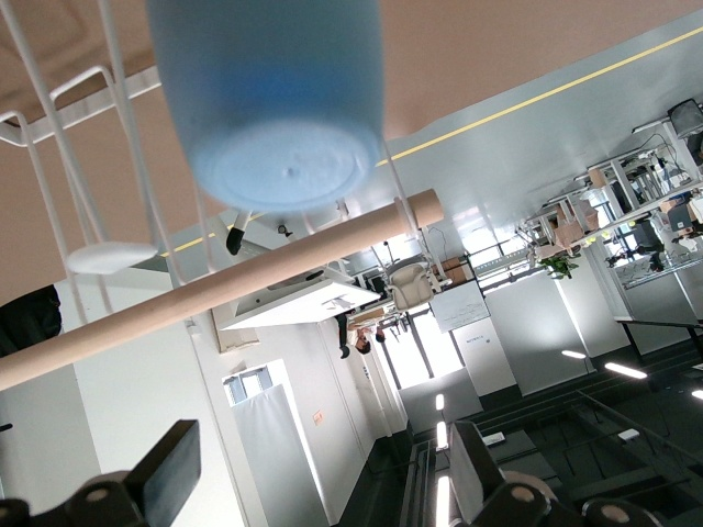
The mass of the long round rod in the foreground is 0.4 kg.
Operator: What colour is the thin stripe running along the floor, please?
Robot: Yellow
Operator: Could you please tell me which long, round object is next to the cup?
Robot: A long wooden rod is next to the cup.
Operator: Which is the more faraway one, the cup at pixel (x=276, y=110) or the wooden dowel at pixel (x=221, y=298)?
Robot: the wooden dowel
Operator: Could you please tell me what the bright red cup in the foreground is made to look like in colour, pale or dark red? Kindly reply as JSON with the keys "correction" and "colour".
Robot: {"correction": "The cup in the foreground is not red.", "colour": "light blue"}
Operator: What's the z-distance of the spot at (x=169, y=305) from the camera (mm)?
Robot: about 181 mm
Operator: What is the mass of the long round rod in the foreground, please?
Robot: 0.4 kg
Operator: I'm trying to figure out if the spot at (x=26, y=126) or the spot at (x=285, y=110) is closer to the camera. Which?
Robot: the spot at (x=285, y=110)
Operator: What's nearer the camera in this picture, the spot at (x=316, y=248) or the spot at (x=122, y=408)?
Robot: the spot at (x=316, y=248)
